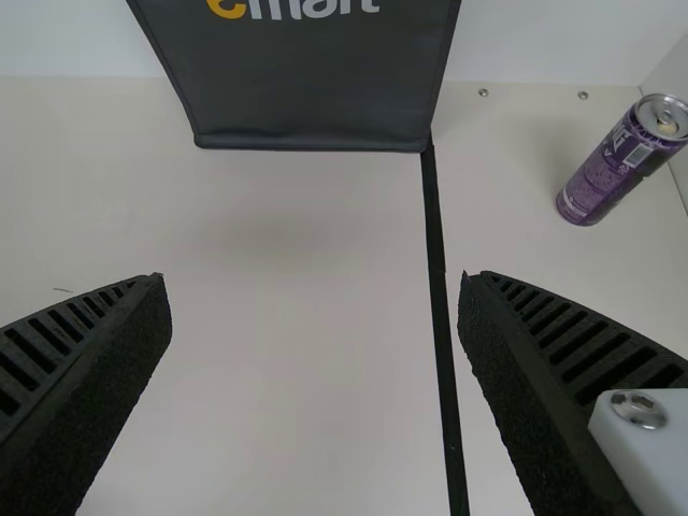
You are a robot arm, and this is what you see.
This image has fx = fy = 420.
Query: Judge whether the purple can at [617, 167] lies more than 700mm away from the camera.
A. Yes
B. No
Result: B
Query: I need the actual distance from the purple can at [617, 167] to the spot at [119, 297], not the on-screen one.
A. 454mm
B. 284mm
C. 178mm
Result: A
Query: distance camera the spot at [53, 104]
A. 1059mm
B. 3845mm
C. 556mm
D. 2018mm
Result: C
